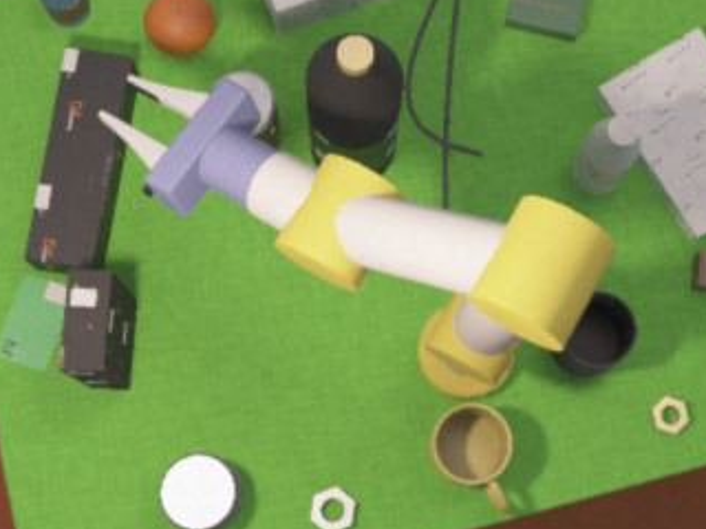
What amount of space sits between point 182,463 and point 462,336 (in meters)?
0.307

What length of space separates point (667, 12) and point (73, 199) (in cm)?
64.9

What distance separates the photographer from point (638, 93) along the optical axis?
157.1 centimetres

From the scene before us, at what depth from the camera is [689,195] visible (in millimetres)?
1553

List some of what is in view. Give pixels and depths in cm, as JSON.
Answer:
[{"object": "box", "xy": [82, 164], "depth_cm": 151.4}, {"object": "card", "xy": [34, 322], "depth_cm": 155.4}, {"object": "book", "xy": [698, 135], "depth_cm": 156.4}]

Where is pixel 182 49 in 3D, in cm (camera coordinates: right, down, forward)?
(-17.2, -21.7, 155.7)

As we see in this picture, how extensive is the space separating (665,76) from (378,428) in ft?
1.537

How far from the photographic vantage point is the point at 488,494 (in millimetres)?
1504

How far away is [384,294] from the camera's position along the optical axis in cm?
156.2

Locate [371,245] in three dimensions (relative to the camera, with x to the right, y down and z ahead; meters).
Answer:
(0.014, -0.014, 1.117)

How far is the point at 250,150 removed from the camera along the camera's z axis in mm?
1198

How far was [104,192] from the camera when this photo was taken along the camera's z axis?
59.44 inches

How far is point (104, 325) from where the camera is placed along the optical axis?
1.374 meters

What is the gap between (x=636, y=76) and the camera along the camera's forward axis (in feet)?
5.165
